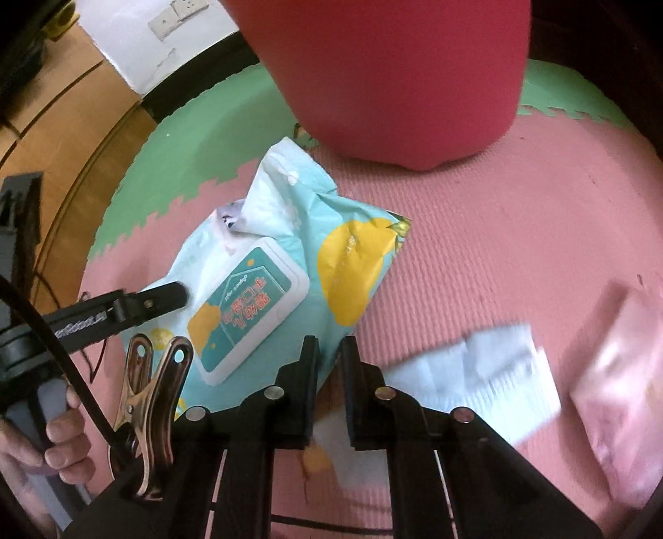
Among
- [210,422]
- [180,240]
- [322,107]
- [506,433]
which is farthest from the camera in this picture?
[180,240]

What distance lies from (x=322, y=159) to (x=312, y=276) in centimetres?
12.8

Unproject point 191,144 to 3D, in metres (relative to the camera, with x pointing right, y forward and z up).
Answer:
(-0.246, 0.352, 0.236)

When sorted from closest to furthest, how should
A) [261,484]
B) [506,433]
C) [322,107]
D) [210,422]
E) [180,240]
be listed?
[261,484] < [210,422] < [506,433] < [322,107] < [180,240]

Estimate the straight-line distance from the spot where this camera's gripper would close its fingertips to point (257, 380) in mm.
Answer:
49

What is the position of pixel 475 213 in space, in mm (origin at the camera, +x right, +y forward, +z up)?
(97, 148, 44)

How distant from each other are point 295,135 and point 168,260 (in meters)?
0.193

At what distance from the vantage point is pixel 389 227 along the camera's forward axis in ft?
0.415

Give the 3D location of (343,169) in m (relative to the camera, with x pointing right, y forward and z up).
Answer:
(0.010, 0.199, 0.091)

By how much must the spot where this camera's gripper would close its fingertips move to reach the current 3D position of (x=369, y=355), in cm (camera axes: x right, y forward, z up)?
(2.0, 0.7, -0.6)

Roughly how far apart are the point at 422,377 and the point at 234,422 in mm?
93

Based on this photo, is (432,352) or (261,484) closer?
(261,484)

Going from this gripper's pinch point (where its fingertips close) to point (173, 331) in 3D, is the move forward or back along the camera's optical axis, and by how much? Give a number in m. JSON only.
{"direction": "forward", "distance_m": 0.027}

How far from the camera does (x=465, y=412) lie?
0.065 meters

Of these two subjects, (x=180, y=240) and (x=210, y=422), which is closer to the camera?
(x=210, y=422)

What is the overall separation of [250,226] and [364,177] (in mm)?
96

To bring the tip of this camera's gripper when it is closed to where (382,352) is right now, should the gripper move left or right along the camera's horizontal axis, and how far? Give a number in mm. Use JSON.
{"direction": "right", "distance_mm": 27}

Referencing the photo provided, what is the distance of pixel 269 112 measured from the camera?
29.6 centimetres

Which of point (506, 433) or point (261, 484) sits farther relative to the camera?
point (506, 433)

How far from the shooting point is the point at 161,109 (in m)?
0.562

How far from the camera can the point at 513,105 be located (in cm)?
11.2

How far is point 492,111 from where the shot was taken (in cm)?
11.1

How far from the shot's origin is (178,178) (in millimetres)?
307

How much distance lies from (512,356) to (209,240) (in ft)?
0.677

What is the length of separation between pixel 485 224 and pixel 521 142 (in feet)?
0.371

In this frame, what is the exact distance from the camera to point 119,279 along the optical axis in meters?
0.266

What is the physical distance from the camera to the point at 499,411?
96 mm
